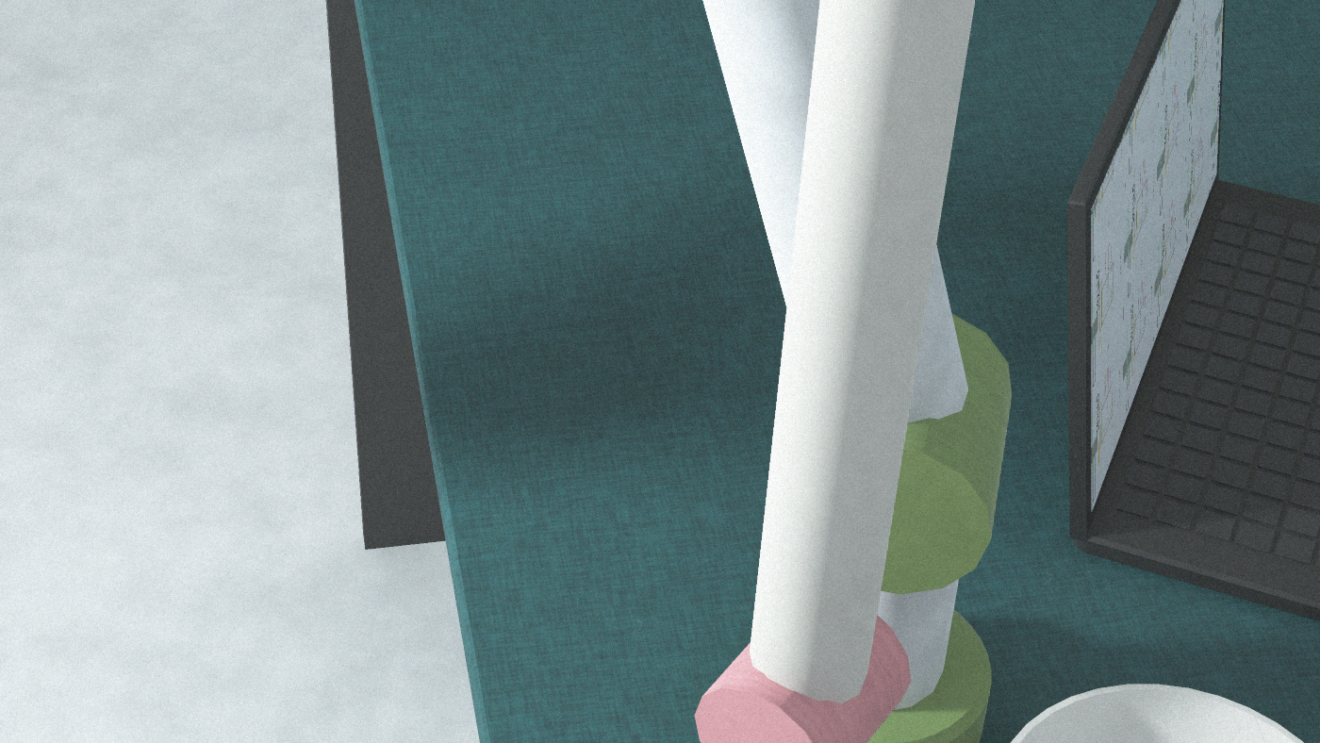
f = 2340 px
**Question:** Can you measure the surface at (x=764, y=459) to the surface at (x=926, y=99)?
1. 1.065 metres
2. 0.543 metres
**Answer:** 2

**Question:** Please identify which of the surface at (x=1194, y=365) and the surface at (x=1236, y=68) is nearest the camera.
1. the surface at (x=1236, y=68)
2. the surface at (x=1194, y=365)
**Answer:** 2

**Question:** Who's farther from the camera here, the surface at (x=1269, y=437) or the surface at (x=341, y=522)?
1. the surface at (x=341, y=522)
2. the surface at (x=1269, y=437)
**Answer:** 1

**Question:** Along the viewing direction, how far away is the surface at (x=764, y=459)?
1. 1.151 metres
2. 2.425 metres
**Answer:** 1

